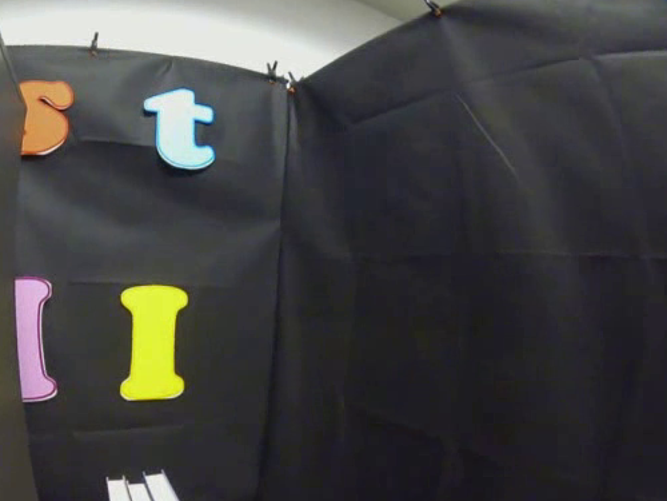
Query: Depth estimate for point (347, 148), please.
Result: ~27.4 cm
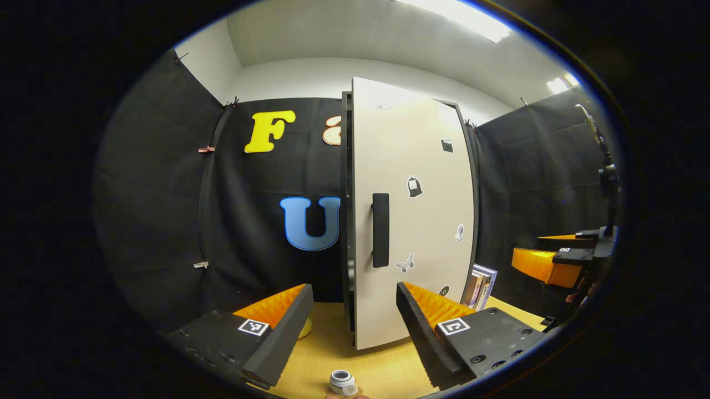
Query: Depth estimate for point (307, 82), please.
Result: ~93.7 cm
